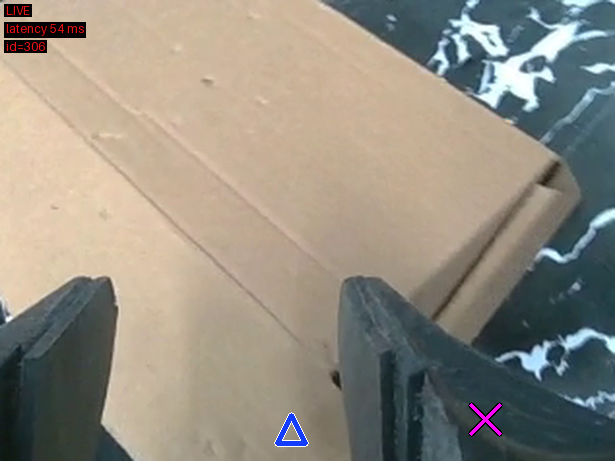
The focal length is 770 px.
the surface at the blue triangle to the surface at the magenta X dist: 109 millimetres
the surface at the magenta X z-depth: 78 millimetres
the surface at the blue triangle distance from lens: 181 millimetres
